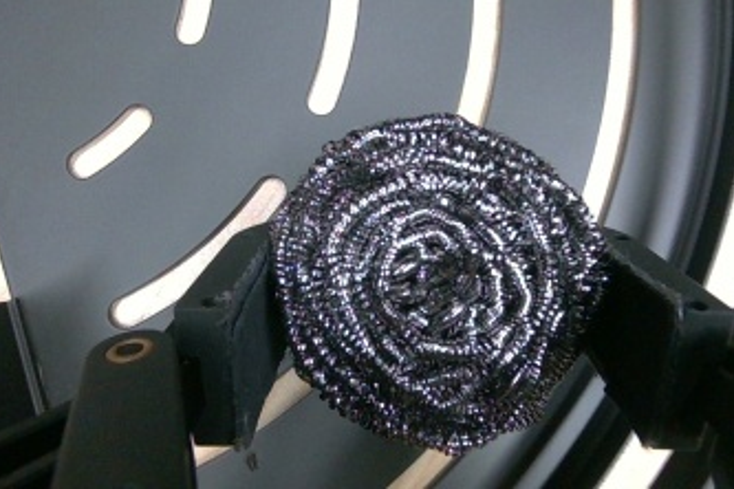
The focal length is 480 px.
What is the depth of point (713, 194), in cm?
13.4
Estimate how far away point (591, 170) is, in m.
0.135
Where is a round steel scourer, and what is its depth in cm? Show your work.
Location: (439, 247)
Endpoints: (282, 205), (576, 352)
Size in the image = sqrt((576 - 282)**2 + (352 - 205)**2) = 329 px
Actual size ~ 5.5 cm
Depth = focal length * actual size / size in the image = 480 * 5.5 / 329 = 8.0 cm
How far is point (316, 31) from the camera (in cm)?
13.4
